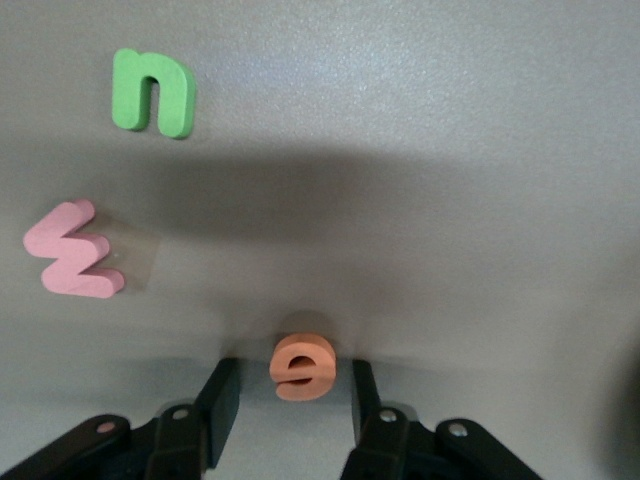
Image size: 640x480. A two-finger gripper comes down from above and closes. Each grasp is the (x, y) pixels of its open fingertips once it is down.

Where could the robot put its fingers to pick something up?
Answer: [[86, 85], [227, 105]]

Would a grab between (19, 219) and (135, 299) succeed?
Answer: Yes

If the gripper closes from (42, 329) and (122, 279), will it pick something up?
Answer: No

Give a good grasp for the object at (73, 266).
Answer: [[18, 268], [134, 236]]

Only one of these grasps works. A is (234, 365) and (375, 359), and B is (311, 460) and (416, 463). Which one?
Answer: A

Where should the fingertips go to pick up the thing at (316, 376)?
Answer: [[244, 358], [364, 368]]

